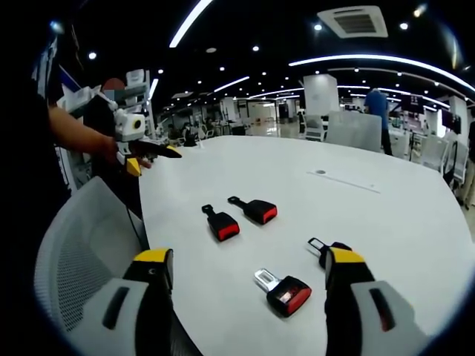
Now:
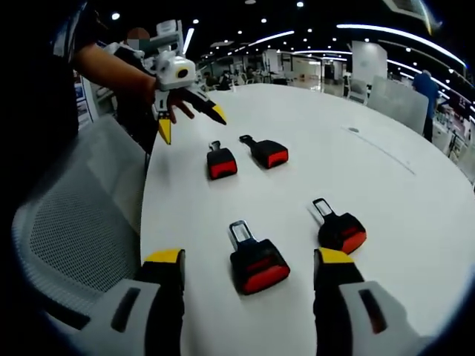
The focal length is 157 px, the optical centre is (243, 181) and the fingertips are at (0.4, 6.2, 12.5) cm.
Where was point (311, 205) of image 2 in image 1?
[307, 244]
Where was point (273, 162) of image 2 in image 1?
[266, 218]
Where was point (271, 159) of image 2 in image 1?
[265, 216]
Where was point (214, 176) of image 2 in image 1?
[222, 239]
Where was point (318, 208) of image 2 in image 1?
[314, 245]
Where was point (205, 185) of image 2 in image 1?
[216, 247]
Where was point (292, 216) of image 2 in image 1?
[294, 256]
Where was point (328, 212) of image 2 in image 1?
[321, 246]
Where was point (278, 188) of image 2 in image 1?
[276, 238]
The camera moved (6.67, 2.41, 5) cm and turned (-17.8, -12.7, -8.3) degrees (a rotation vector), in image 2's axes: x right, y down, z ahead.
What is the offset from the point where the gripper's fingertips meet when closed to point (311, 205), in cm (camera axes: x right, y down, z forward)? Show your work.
Same point in image 1: (307, 244)
Lens distortion: too large to triangulate
Depth ≈ 20.8 cm
Right of the camera ≈ 9.8 cm
Down from the camera ≈ 3.4 cm
From the fingertips = (right, down, depth) - fingertips = (9.8, 3.4, 20.8) - (0.4, 6.2, 12.5) = (9.4, -2.8, 8.3) cm
Is that point where the fingertips would close? no
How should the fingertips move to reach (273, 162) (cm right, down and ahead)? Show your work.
Same point in image 1: (266, 218)
Lens distortion: small
Without the rotation = (266, 218) rotated by (17.8, 12.7, 8.3) degrees = (300, 175)
Parallax in x = 300 - 273 = 27 px
Pixels from centre = 300 - 243 = 57 px
Depth = (focal length * move right - pixels from centre * move ahead) / parallax = (157 * 6.67 - 57 * 5) / 27 = (1047.19 - 285) / 27 = 762.19 / 27 = 28.2 cm
Right of the camera ≈ 5.6 cm
Down from the camera ≈ -3.5 cm
From the fingertips = (right, down, depth) - fingertips = (5.6, -3.5, 28.2) - (0.4, 6.2, 12.5) = (5.2, -9.7, 15.7) cm
Is that point where the fingertips would close? no
